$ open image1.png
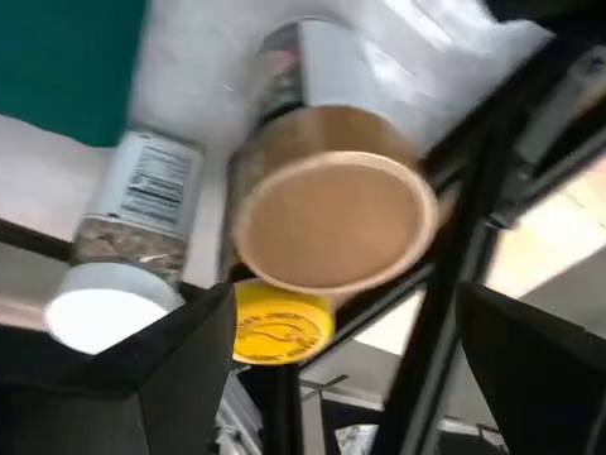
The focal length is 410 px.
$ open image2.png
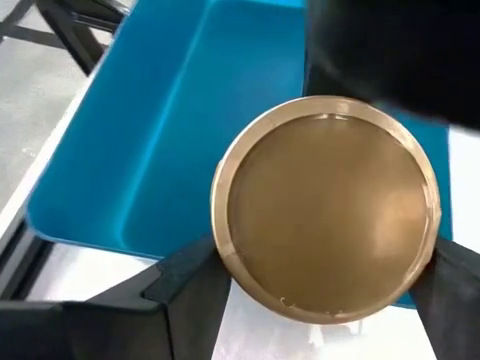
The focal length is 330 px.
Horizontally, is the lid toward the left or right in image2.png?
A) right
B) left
A
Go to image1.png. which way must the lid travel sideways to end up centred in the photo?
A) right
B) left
A
